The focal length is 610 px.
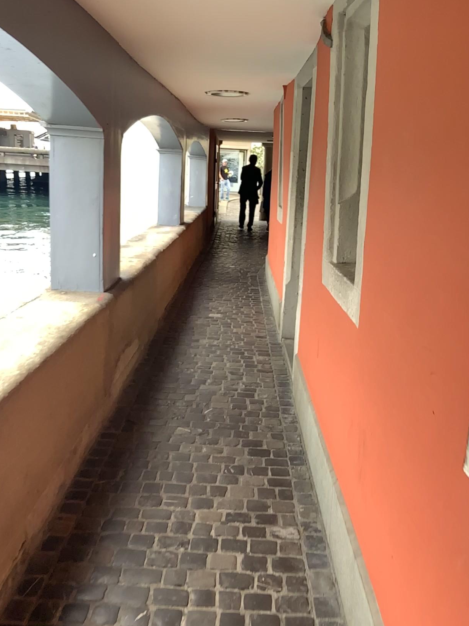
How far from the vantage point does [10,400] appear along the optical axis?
1954 mm

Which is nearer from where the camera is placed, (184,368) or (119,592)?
(119,592)

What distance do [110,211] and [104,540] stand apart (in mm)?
1977

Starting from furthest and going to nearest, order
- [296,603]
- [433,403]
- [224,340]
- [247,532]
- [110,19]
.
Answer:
[224,340] → [110,19] → [247,532] → [296,603] → [433,403]

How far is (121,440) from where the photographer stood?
10.0 feet

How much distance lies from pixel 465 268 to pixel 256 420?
243 centimetres

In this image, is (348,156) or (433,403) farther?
(348,156)

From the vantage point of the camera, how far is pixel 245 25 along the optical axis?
2.88 metres

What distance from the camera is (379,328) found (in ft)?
5.44

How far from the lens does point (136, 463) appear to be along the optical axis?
9.29ft

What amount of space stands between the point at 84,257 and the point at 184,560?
185 centimetres

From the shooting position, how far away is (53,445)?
245cm

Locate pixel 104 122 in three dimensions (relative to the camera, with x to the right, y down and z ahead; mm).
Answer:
(-706, -1036, 3361)

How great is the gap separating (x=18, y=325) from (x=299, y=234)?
2.42 m

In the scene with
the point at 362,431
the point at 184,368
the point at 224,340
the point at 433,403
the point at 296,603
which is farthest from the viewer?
the point at 224,340

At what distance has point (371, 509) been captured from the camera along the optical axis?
168cm

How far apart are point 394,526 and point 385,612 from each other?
25 centimetres

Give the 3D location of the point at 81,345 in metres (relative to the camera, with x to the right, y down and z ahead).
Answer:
(-0.70, 0.15, 2.81)

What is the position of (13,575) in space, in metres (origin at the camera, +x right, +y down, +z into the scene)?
(-0.73, 0.87, 2.02)

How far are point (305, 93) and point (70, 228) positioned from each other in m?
2.01

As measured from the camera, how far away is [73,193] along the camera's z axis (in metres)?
3.30

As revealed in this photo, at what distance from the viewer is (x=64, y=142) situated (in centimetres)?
319

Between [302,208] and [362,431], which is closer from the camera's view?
[362,431]
